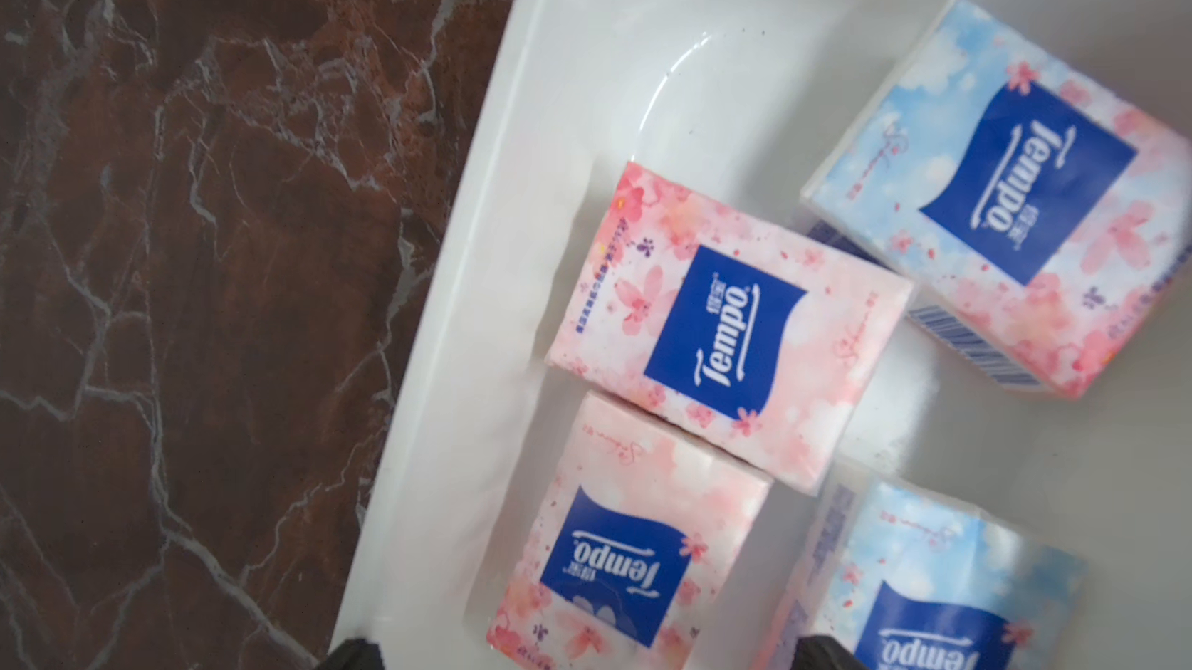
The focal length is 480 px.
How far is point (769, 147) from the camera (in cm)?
13.8
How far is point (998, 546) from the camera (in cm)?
11.1
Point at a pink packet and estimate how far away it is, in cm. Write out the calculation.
Position in the image: (652, 505)
Opposite edges: (532, 527), (709, 610)
Size in the image = sqrt((709 - 532)^2 + (610 - 527)^2) = 195 px
Real size: about 4.9 cm
Depth = focal length * real size / size in the image = 480 * 4.9 / 195 = 12.1 cm
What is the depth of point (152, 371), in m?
0.18
